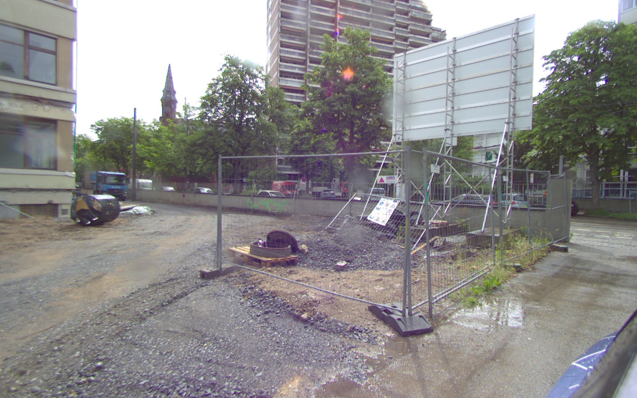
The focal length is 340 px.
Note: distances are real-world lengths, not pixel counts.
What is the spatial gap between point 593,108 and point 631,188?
46.6ft

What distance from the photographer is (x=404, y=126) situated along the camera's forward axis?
1374 centimetres

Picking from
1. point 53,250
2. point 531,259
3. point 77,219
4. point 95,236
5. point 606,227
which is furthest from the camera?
point 606,227

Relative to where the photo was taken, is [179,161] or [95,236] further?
[179,161]

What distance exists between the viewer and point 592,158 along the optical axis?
29396 millimetres

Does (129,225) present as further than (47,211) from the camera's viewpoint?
No

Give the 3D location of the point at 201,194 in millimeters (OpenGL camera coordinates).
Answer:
(-9185, 341, -26288)

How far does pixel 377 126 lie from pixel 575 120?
17551mm

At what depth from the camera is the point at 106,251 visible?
25.6ft

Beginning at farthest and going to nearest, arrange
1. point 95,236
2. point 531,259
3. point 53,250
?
point 95,236, point 53,250, point 531,259

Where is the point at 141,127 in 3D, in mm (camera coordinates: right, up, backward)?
(-26416, 10296, -49835)

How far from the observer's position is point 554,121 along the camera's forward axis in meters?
24.5

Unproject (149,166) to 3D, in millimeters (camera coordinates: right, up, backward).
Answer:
(-18738, 3458, -36976)

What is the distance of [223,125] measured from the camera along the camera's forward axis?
91.4 feet

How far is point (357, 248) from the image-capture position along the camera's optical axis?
7.49 meters

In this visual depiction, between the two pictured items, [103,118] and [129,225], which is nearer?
[129,225]

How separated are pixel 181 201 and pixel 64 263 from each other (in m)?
23.2

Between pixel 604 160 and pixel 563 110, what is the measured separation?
797cm

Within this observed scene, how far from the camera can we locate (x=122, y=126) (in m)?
51.3

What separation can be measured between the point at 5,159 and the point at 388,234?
18.5 m

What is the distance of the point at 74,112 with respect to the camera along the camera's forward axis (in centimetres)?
1803

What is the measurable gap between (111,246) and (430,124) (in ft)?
36.8

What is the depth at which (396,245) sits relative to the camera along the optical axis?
28.6 ft
